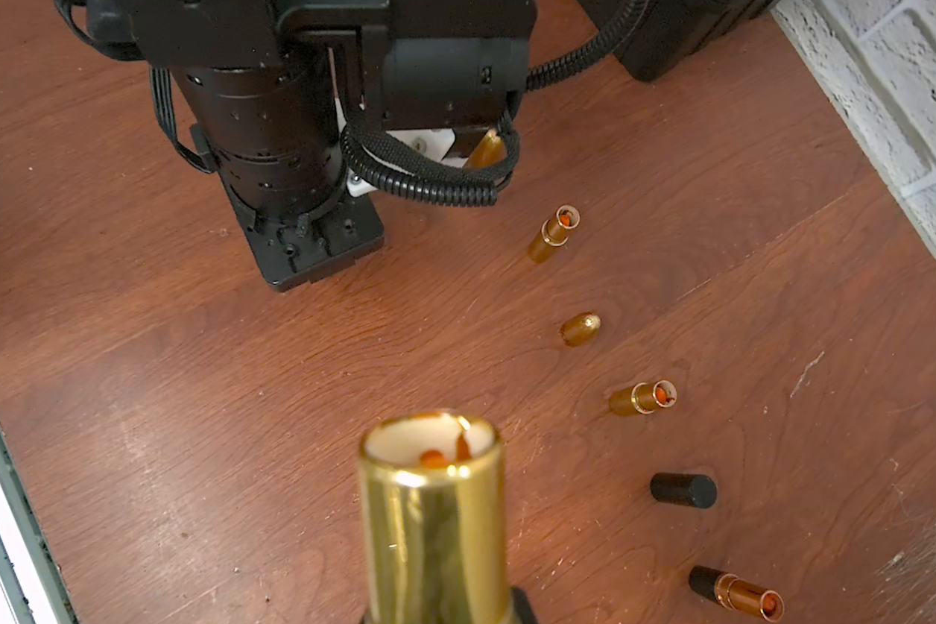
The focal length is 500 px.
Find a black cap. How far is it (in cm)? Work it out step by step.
Location: (681, 489)
Endpoints: (649, 489), (716, 492)
Size in the image = sqrt((716 - 649)**2 + (492 - 489)**2) = 67 px
Real size ~ 4.5 cm
Depth = focal length * real size / size in the image = 500 * 4.5 / 67 = 33.6 cm
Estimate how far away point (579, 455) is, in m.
0.36
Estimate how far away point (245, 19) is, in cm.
14.8
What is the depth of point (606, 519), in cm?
35.6
